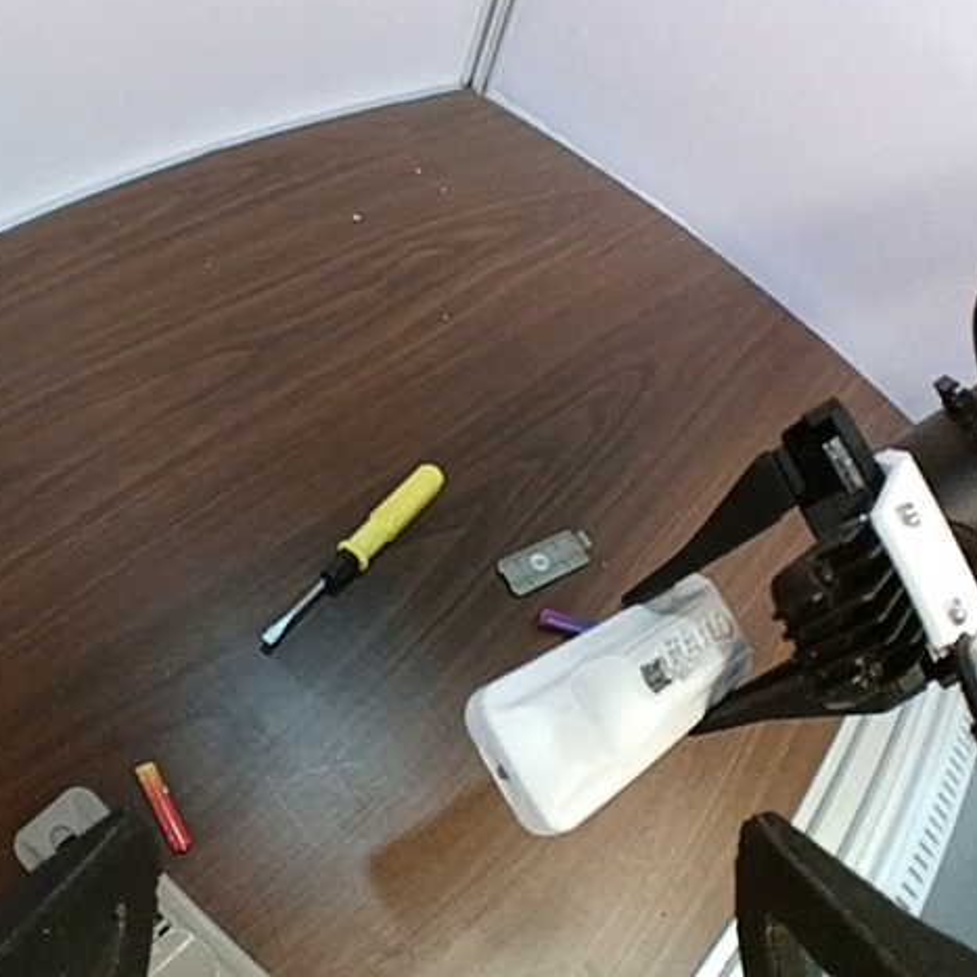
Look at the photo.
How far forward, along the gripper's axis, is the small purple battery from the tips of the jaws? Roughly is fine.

26 centimetres.

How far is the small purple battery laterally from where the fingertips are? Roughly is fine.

Right 6 centimetres.

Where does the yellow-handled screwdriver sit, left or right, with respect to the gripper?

Left.

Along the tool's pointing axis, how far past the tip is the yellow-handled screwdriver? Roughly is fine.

29 centimetres.

